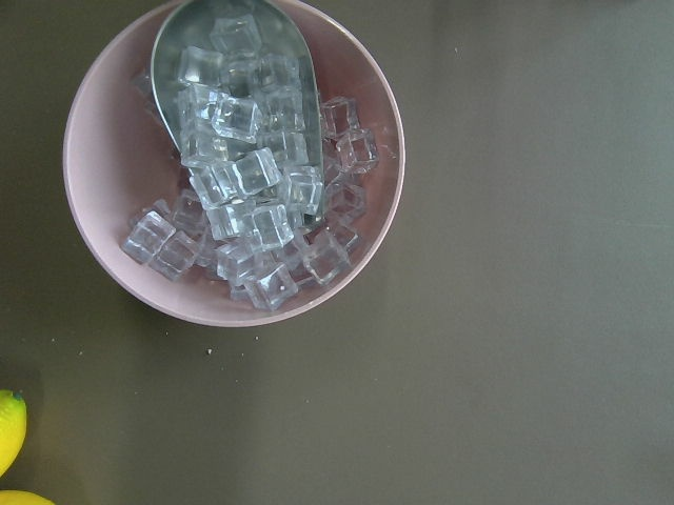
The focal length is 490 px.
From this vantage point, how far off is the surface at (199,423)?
~14.6 in
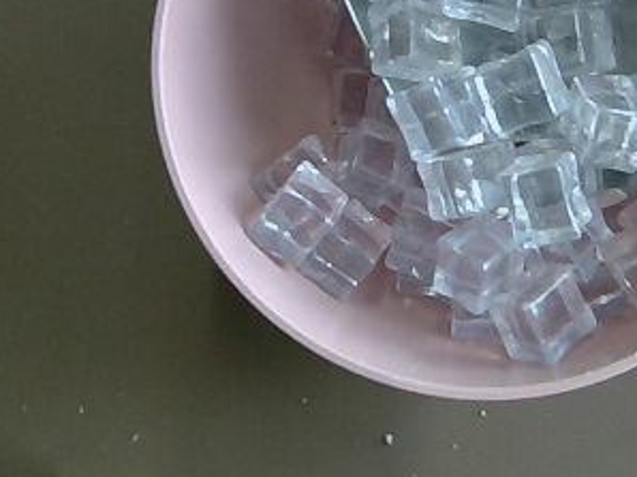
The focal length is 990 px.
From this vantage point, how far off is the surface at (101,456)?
~16.0 in
